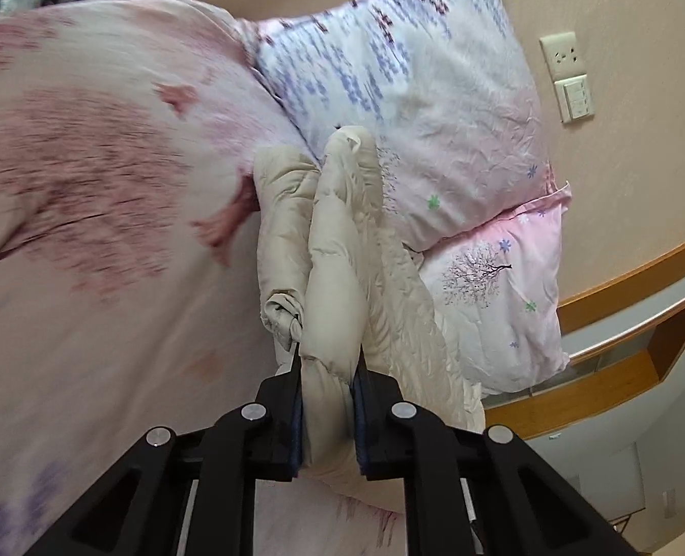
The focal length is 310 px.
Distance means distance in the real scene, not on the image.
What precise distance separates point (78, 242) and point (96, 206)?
0.071ft

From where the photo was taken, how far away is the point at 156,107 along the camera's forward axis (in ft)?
0.519

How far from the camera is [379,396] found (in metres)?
0.090

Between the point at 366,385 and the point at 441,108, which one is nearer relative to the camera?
the point at 366,385

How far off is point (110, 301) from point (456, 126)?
1.384ft

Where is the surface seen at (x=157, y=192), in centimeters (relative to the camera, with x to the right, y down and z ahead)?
(-10.2, -4.7, 14.8)

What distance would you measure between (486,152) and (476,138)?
3.0 cm

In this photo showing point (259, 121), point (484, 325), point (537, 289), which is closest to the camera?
point (259, 121)

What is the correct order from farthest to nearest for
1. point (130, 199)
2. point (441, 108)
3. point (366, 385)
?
point (441, 108)
point (130, 199)
point (366, 385)

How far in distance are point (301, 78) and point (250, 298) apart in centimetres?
27.2

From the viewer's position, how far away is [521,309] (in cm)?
52.8

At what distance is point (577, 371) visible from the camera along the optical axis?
5.059ft

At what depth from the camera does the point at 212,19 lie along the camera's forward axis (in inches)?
9.10

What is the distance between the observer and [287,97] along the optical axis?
328 millimetres

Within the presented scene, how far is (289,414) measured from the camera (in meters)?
0.082

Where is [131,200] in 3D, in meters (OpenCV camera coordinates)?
(-0.107, -0.040, 0.131)

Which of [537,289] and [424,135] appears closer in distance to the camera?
[424,135]

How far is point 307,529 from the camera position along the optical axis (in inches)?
6.26

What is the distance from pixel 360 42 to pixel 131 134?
0.299m

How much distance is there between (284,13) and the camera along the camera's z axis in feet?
1.142

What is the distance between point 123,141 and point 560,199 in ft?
1.927

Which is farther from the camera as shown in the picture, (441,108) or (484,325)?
(484,325)

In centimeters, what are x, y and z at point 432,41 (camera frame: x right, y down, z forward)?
(11.9, -30.1, 30.8)
